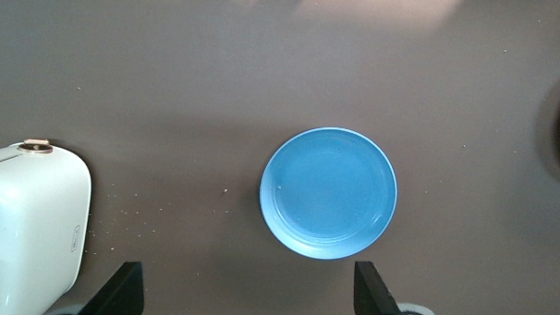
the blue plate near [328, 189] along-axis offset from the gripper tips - 14 inches
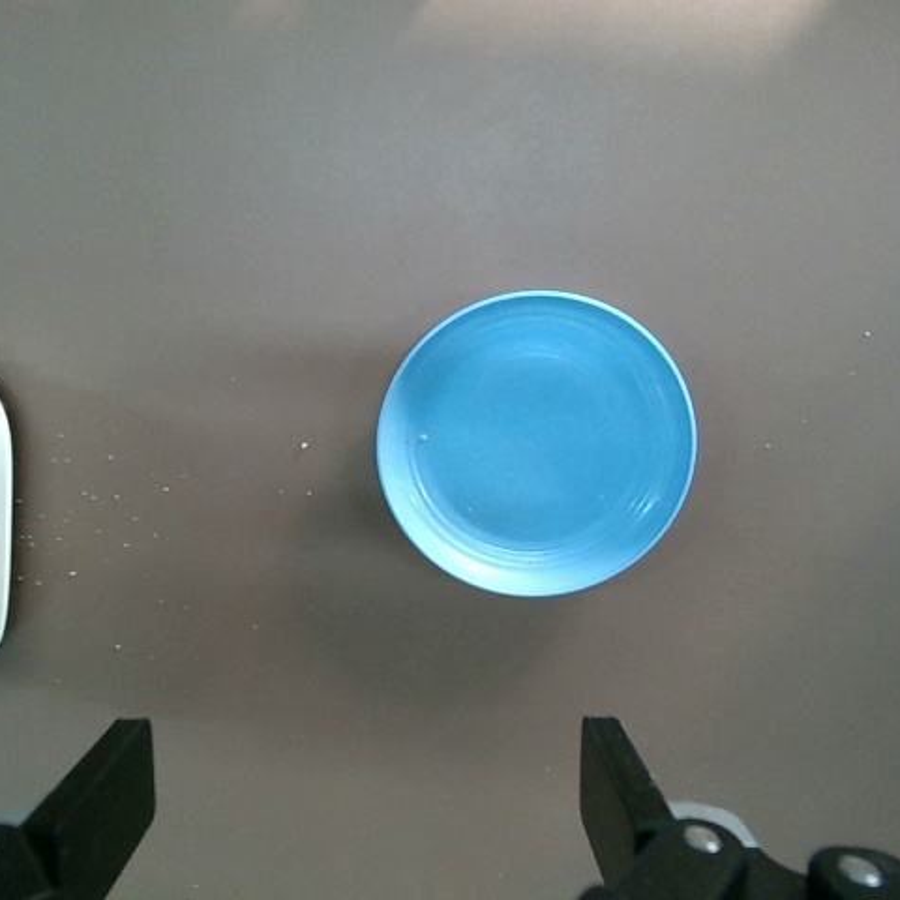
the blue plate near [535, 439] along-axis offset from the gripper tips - 12 inches
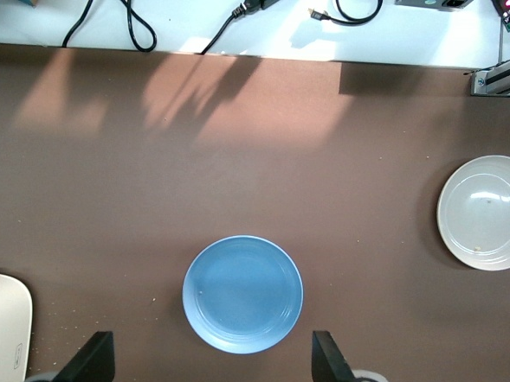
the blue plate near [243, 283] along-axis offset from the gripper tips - 16 inches
